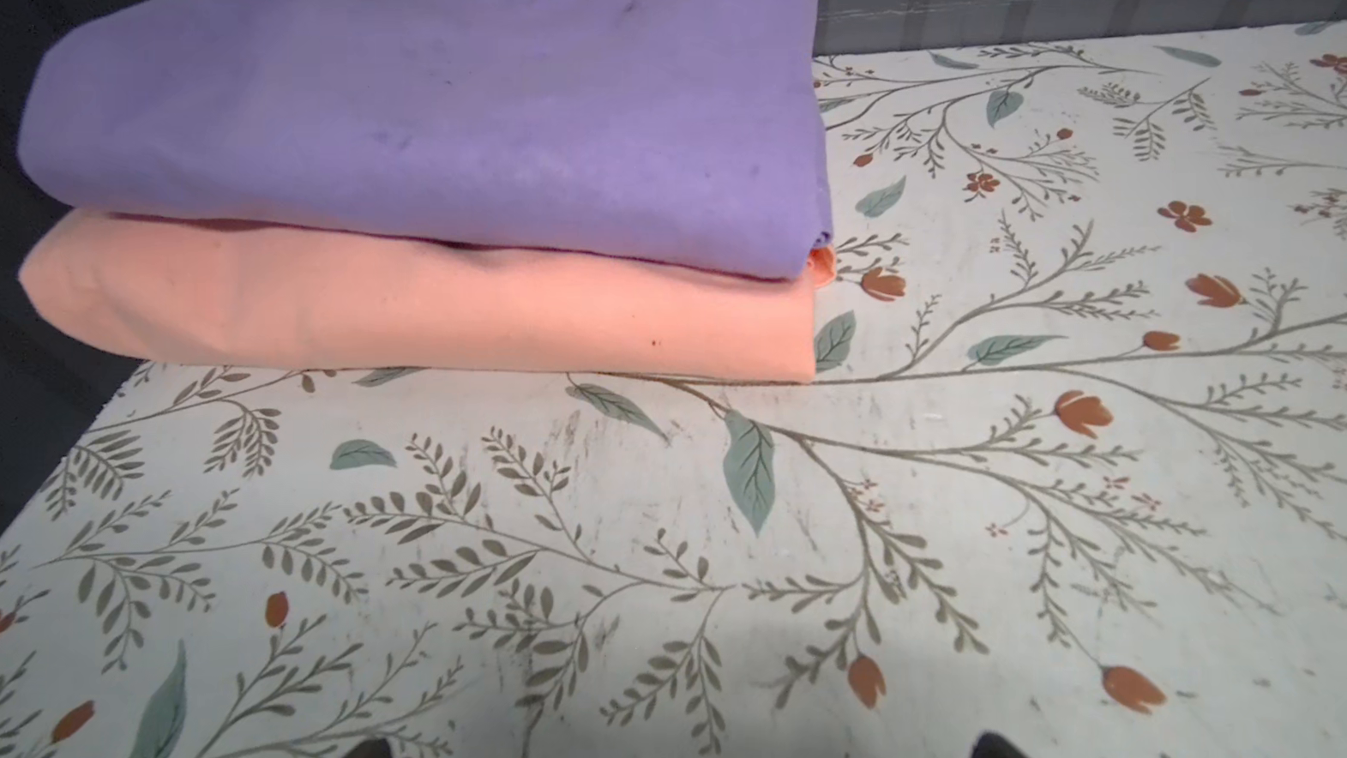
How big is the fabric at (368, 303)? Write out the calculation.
True size ~ 25.0 cm
Edges: (21, 278), (812, 335)
Size in the image = sqrt((812 - 21)**2 + (335 - 278)**2) = 793 px
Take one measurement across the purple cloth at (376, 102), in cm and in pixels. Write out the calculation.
True size ~ 22.5 cm
Edges: (27, 102), (815, 102)
Size in the image = 815 - 27 = 788 px
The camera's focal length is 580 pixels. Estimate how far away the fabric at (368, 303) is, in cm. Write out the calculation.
Distance from the camera = focal length * true size / size in the image = 580 * 25.0 / 793 = 18.3 cm
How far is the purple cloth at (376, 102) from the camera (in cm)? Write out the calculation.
Distance from the camera = focal length * true size / size in the image = 580 * 22.5 / 788 = 16.6 cm
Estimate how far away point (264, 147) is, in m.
0.16
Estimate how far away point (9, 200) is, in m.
0.24
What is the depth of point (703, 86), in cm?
17.0
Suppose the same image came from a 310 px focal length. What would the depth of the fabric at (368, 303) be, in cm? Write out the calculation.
Distance from the camera = focal length * true size / size in the image = 310 * 25.0 / 793 = 9.8 cm
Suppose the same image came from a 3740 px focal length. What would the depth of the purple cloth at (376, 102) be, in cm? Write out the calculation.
Distance from the camera = focal length * true size / size in the image = 3740 * 22.5 / 788 = 106.8 cm
